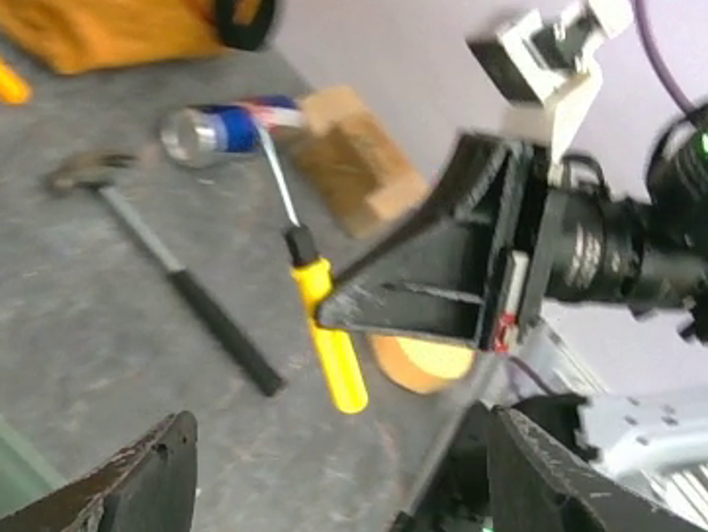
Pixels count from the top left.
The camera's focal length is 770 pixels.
Is the distance from the camera to the spot at (57, 188) smaller than the distance from the camera to the spot at (460, 396)? Write 1 for yes and 0 for no.
1

I want to know how far the spot at (151, 270) is from the camera.
24.1 in or so.

Say whether the spot at (529, 304) sits closer to the lens than the spot at (8, 378) does. Write 1 for yes and 0 for no.
1

Depth to the spot at (484, 476), please.
I'd say 26.9 in.

From where this photo was taken, how far away is the spot at (548, 378)?
Its depth is about 35.5 in.

